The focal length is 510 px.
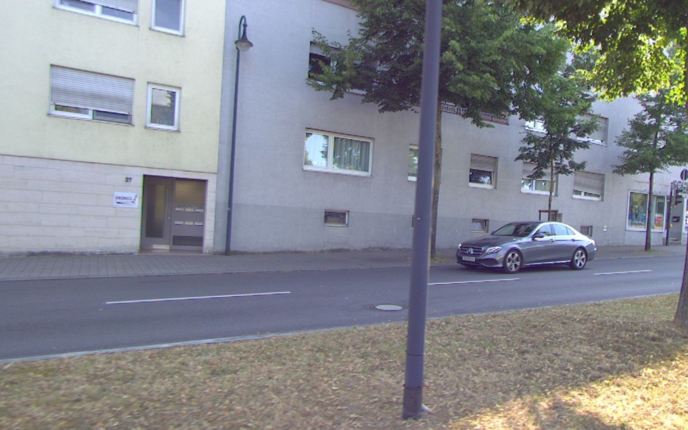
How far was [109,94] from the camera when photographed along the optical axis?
14.7 metres

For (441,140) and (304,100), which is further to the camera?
(441,140)

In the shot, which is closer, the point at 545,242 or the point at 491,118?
the point at 545,242

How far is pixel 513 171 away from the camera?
868 inches

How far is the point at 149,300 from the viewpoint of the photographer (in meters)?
8.42

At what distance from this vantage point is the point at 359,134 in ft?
60.1

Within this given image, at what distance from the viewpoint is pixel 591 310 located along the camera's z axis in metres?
6.88

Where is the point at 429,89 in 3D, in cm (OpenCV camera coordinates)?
(60, -83, 351)

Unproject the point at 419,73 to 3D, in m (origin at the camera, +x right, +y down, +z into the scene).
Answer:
(0.52, -0.93, 3.50)

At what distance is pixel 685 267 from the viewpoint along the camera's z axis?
238 inches

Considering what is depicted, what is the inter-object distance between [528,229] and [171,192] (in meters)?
11.5

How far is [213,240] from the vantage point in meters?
16.0

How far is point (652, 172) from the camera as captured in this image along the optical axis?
2741 cm

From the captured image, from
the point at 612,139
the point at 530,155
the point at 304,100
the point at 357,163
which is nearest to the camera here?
the point at 304,100

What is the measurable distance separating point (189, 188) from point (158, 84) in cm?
328

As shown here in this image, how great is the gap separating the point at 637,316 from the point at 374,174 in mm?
12923

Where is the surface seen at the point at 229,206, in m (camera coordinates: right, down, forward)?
(-3.45, -0.26, 16.15)

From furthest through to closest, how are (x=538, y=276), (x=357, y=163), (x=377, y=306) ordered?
(x=357, y=163) → (x=538, y=276) → (x=377, y=306)

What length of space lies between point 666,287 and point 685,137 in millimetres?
5767

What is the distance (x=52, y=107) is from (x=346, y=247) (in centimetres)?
937

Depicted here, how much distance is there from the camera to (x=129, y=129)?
1484 cm

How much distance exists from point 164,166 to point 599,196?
20.6 metres

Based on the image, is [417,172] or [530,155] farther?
[530,155]
